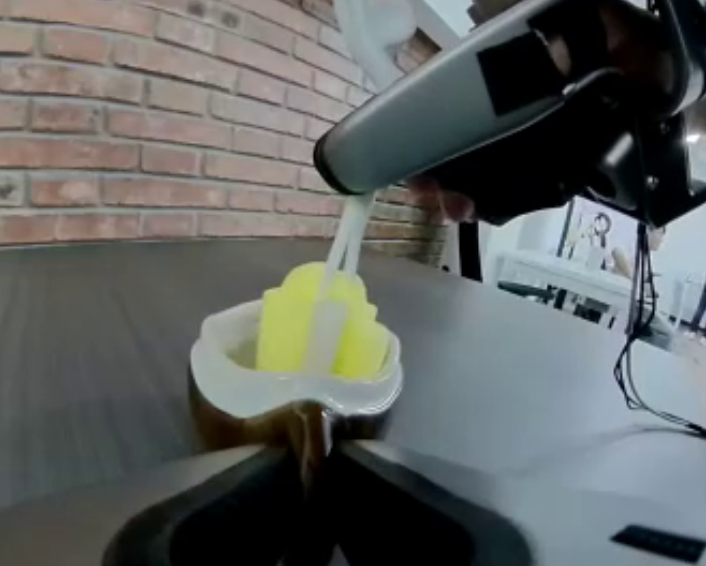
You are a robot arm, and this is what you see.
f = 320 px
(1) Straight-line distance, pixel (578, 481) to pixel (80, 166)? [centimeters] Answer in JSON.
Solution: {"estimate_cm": 68.6}
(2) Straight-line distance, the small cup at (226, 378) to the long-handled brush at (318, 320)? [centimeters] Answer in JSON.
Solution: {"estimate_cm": 4.3}
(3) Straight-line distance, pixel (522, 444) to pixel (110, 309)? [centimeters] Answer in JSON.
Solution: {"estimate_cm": 35.8}
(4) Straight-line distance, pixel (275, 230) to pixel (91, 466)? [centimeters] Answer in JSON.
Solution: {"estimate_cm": 66.0}
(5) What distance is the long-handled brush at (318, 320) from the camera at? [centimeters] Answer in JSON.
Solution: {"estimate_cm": 12.8}
